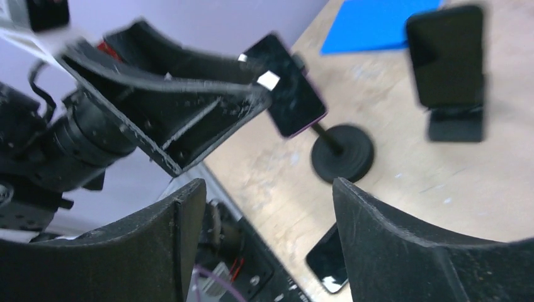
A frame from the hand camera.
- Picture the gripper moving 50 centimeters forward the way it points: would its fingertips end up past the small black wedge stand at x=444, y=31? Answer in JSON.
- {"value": true}
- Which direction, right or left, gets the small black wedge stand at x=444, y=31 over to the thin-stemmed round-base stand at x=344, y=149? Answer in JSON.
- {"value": "left"}
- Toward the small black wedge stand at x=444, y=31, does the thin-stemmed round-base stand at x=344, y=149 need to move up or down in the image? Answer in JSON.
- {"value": "up"}
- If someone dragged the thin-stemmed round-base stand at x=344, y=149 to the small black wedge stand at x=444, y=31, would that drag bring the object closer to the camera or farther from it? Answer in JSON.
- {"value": "closer"}
